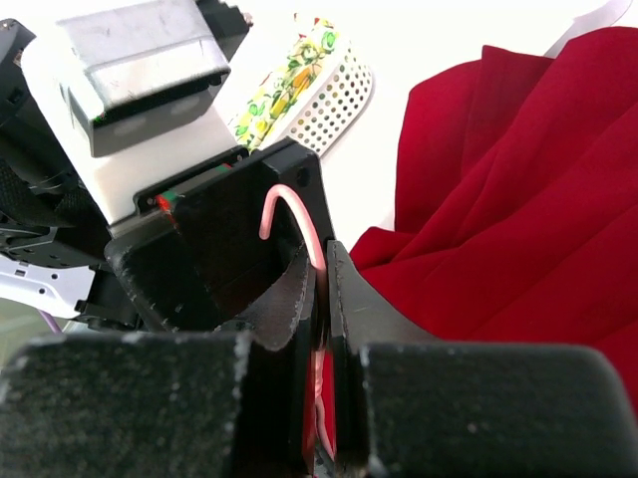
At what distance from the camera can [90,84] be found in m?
0.12

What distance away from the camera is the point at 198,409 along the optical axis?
0.04 metres

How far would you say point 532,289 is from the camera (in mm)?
238

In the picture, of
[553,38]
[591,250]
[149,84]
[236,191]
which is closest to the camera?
[149,84]

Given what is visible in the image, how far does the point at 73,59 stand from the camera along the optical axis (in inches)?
4.71

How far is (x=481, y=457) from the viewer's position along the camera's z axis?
0.112 feet

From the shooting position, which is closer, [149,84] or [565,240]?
[149,84]

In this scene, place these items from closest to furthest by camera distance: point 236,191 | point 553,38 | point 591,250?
point 236,191
point 591,250
point 553,38

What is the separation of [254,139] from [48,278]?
27.2cm

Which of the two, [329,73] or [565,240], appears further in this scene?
[329,73]

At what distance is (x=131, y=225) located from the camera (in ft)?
0.49

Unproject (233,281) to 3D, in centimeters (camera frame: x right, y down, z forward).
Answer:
(-4.0, 1.8, 17.5)

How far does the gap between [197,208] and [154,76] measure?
5.0cm

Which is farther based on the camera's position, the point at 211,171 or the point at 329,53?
the point at 329,53

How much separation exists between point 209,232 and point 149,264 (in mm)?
26

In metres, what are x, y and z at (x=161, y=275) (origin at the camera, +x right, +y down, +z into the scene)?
(-0.064, 0.013, 0.154)

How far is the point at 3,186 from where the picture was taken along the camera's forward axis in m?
0.23

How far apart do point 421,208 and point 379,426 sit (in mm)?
309

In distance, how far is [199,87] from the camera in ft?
0.47

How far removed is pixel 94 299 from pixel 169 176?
0.37 m

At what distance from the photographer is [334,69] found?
14.74 inches

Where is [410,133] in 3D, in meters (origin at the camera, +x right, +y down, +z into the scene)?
(0.078, -0.097, 0.350)

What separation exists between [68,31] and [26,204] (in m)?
0.16
